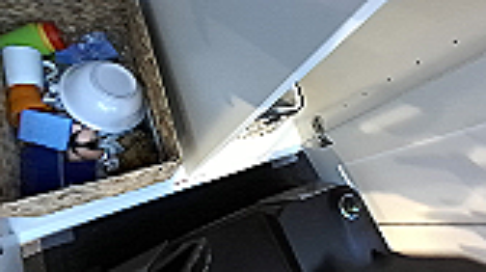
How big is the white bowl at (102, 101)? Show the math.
True size ≈ 14.7 cm
Opposite edges: (102, 62), (102, 131)
Size in pixels = 131 − 62 = 69 px
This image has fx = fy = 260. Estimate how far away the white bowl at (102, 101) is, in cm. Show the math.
Depth = focal length × true size ÷ size in pixels = 260 × 14.7 ÷ 69 = 55.4 cm
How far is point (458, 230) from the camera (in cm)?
54.7
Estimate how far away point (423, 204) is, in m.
0.592
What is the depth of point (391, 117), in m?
0.571
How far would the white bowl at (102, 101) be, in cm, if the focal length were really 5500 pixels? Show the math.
Depth = focal length × true size ÷ size in pixels = 5500 × 14.7 ÷ 69 = 1171.7 cm
